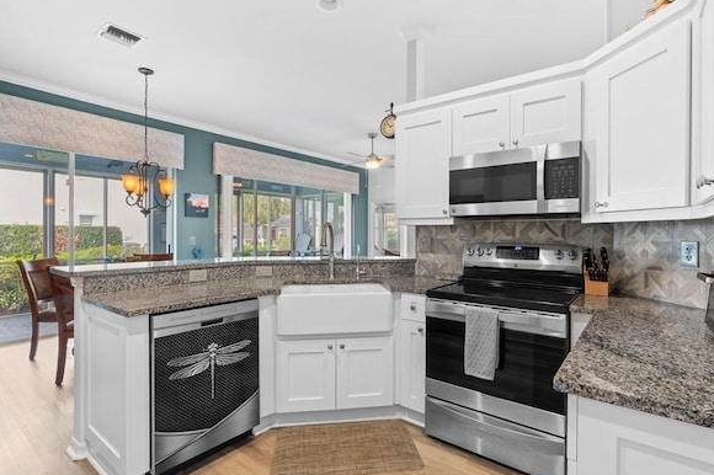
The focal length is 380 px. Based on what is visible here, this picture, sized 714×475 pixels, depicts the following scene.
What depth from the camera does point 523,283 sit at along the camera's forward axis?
2438mm

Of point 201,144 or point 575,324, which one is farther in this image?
point 201,144

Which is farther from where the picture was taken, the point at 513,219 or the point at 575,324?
the point at 513,219

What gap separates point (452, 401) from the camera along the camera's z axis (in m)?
2.21

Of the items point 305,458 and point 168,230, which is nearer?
point 305,458

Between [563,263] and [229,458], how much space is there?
2.24 metres

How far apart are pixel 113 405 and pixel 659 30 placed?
296cm

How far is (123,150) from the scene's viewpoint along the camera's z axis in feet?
16.1

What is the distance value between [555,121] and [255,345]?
2191 mm

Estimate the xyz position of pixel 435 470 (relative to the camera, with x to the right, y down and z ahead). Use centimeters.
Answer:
(41, 123, 202)

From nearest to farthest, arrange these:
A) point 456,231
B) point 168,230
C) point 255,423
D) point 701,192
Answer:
point 701,192 < point 255,423 < point 456,231 < point 168,230

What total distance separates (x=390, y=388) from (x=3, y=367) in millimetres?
3574

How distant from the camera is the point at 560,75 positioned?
215 cm

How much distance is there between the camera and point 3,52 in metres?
3.54

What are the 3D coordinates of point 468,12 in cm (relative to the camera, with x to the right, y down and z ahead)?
(82, -165, 280)

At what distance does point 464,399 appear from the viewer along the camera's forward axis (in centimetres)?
216

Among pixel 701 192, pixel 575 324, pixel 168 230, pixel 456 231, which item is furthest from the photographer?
pixel 168 230

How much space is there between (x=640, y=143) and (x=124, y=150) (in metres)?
5.35

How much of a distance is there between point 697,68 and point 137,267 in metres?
2.95

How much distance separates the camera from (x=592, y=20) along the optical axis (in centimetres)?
287

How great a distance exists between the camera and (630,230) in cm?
219

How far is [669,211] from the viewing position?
1633mm

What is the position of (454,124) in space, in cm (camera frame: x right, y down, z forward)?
(66, -76, 256)
